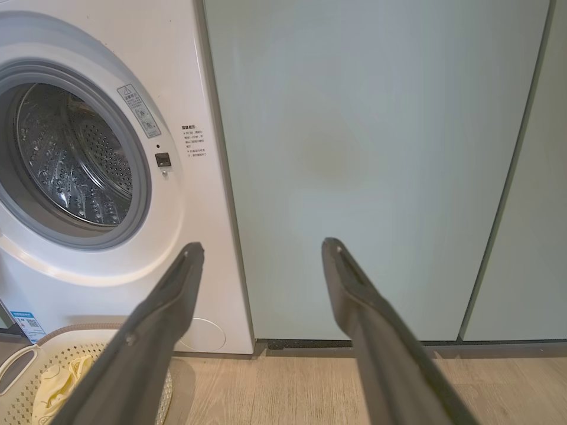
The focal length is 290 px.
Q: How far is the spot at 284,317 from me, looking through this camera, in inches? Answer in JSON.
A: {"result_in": 22.7}
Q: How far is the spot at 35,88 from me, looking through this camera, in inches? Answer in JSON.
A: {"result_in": 16.8}
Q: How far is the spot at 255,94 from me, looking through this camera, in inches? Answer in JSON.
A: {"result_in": 15.2}
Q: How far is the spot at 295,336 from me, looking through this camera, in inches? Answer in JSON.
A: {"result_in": 23.7}
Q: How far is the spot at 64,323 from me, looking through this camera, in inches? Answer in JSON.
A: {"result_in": 24.8}
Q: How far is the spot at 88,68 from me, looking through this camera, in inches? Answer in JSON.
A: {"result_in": 15.3}
